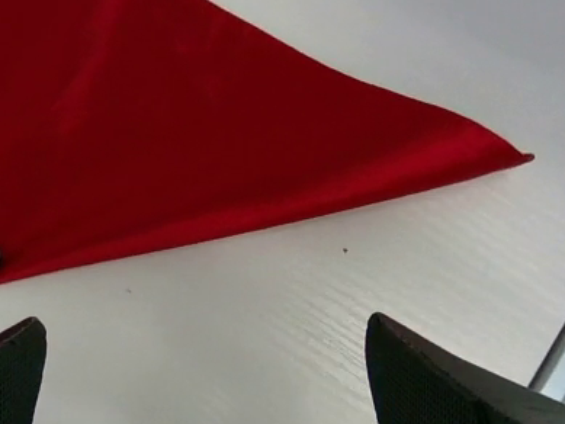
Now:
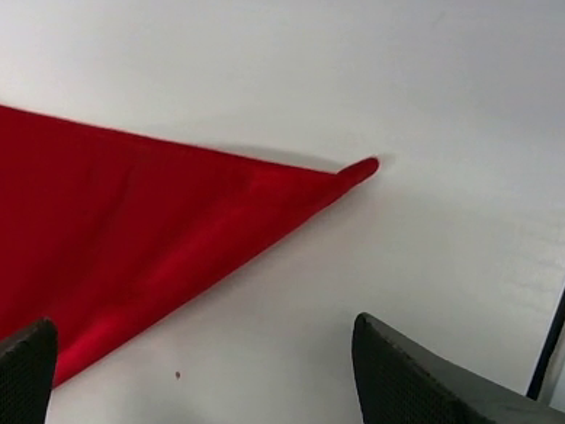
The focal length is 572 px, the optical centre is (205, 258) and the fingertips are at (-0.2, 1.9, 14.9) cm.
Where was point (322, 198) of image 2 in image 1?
[484, 168]
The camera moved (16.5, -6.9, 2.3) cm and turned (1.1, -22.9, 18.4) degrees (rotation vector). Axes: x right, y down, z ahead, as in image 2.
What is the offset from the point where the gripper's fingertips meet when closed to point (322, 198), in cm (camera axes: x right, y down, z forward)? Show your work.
Match in image 1: (484, 168)
Lens distortion: small
With the camera's turn undone = (484, 168) rotated by (-1.1, 22.9, -18.4) degrees = (787, -6)
Shift in x = 787 - 322 = 465 px
Pixels from centre = 787 - 205 = 582 px
Depth = (focal length × move right - pixels from centre × move ahead) / shift = (572 × 16.5 - 582 × 2.3) / 465 = (9438 - 1338.6) / 465 = 8099.4 / 465 = 17.4 cm
Right of the camera = (x - centre x) × depth / focal length = (322 - 205) × 17.4 / 572 = 3.6 cm
Down from the camera = (y - centre y) × depth / focal length = (198 - 258) × 17.4 / 572 = -1.8 cm
From the fingertips = (right, down, depth) - fingertips = (3.6, -1.8, 17.4) - (-0.2, 1.9, 14.9) = (3.8, -3.7, 2.5) cm
Between the fingers? no
